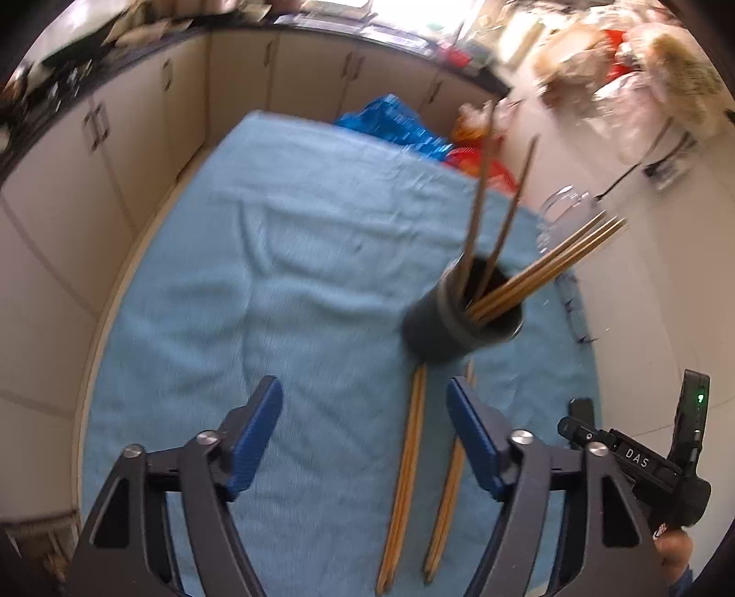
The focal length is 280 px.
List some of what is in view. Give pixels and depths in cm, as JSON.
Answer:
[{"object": "blue cloth", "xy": [285, 275], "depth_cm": 28.2}, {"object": "dark grey cup", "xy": [460, 322], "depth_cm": 21.2}]

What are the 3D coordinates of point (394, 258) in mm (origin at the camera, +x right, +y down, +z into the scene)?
(35, -58, 337)

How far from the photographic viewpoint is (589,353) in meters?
0.394

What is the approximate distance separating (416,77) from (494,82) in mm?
425

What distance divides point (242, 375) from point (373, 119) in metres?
0.809

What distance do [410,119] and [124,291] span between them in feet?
4.012

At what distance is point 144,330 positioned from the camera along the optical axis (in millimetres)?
208

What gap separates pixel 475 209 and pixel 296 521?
29.4 centimetres

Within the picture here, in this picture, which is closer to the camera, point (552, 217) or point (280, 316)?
point (280, 316)

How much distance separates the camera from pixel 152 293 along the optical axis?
22.5cm

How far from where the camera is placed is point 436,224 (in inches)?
15.35

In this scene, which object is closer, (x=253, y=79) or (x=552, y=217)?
(x=552, y=217)

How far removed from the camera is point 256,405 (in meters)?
0.094

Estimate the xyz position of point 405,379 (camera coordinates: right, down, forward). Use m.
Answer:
(0.040, 0.073, 0.274)

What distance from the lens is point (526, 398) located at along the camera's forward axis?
12.16 inches

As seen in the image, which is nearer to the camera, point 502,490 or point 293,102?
point 502,490

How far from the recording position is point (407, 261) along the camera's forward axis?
0.341m

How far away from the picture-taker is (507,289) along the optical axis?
232 millimetres
